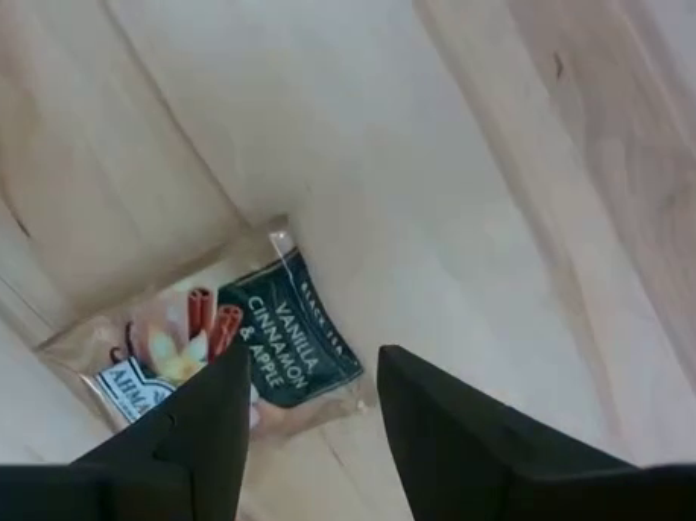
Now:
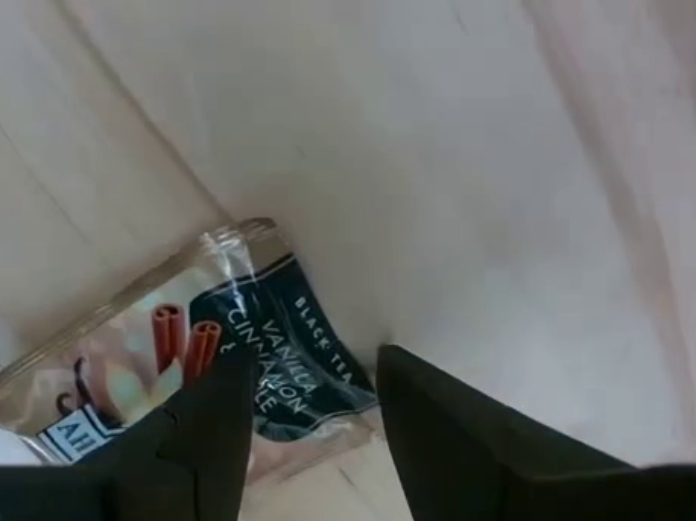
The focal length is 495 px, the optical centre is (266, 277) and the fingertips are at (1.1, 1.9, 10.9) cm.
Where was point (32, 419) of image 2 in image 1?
[90, 363]
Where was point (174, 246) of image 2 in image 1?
[207, 245]
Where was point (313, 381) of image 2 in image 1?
[315, 356]
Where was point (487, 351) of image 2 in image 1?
[445, 339]
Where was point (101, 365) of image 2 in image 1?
[145, 328]
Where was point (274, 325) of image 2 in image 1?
[286, 307]
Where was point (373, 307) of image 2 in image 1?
[359, 301]
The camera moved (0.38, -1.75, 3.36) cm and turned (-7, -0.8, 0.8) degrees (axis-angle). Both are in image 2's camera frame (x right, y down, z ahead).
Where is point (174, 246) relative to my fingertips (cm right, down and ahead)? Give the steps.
Same point in image 1: (207, 245)
Lens distortion: small
Corrected for the turn = (207, 245) rotated by (7, 0.8, -0.8) degrees = (212, 184)
Shift in y = 184 - 246 = -62 px
Pixels from centre = 184 - 277 = -93 px
Depth = (focal length * move down - pixels from centre * move ahead) / shift = (495 * (-1.75) - (-93) * 3.36) / (-62) = (-866.25 - (-312.48)) / (-62) = -553.77 / (-62) = 8.9 cm
Right of the camera = (x - centre x) * depth / focal length = (174 - 266) * 8.9 / 495 = -1.7 cm
Down from the camera = (y - centre y) * depth / focal length = (246 - 277) * 8.9 / 495 = -0.6 cm
Offset = (right, down, depth) - fingertips = (-1.7, -0.6, 8.9) - (1.1, 1.9, 10.9) = (-2.8, -2.5, -2.0) cm
Is that point where the fingertips would close? no
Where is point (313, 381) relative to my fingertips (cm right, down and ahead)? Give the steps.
Same point in image 1: (315, 356)
Lens distortion: small
Corrected for the turn = (315, 356) rotated by (7, 0.8, -0.8) degrees = (322, 294)
Shift in y = 294 - 381 = -87 px
Pixels from centre = 294 - 277 = 17 px
Depth = (focal length * move down - pixels from centre * move ahead) / shift = (495 * (-1.75) - 17 * 3.36) / (-87) = (-866.25 - 57.12) / (-87) = -923.37 / (-87) = 10.6 cm
Right of the camera = (x - centre x) * depth / focal length = (313 - 266) * 10.6 / 495 = 1.0 cm
Down from the camera = (y - centre y) * depth / focal length = (381 - 277) * 10.6 / 495 = 2.2 cm
Offset = (right, down, depth) - fingertips = (1.0, 2.2, 10.6) - (1.1, 1.9, 10.9) = (-0.1, 0.3, -0.3) cm
Is that point where the fingertips would close? yes
